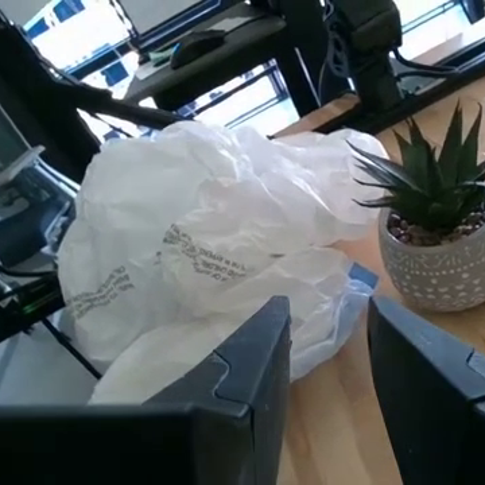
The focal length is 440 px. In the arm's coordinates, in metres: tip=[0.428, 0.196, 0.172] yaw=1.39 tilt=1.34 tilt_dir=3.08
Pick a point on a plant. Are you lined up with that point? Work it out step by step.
Plant: at (443, 214)
Spot straight below the gripper: below the picture
Offset right in the picture ≈ 0.047 m
Offset up in the picture ≈ 0.160 m
Picture right, in the arm's axes = (cos(yaw), sin(yaw)) = (cos(1.39), sin(1.39)) = (0.180, 0.984)
Picture up, in the arm's axes = (-sin(yaw), cos(yaw)) = (-0.984, 0.180)
Move = offset right · picture right + offset up · picture up = 0.047 · (0.180, 0.984) + 0.160 · (-0.984, 0.180) = (-0.149, 0.075) m
Target = tip + move = (0.428, 0.196) + (-0.149, 0.075) = (0.279, 0.271) m
Distance to move = √((-0.149)² + 0.075²) = 0.167 m
Lined up (within 0.02 m)? 0.167 ≥ 0.02, so no
